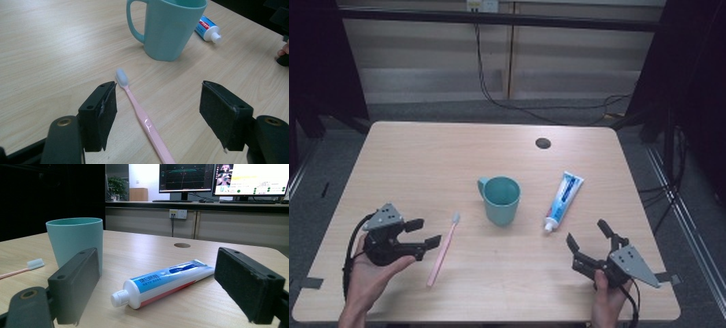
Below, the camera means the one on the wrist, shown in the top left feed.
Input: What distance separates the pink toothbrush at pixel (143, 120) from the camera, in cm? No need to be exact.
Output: 18 cm.
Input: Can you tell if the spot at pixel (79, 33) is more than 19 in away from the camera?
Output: No.
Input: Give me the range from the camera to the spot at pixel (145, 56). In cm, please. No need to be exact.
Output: 27 cm.
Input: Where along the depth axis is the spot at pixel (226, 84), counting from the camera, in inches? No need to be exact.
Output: 10 in.
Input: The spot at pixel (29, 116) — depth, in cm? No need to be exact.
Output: 16 cm.
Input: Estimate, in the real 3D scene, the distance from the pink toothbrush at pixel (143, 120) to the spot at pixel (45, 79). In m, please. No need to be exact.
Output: 0.14 m.
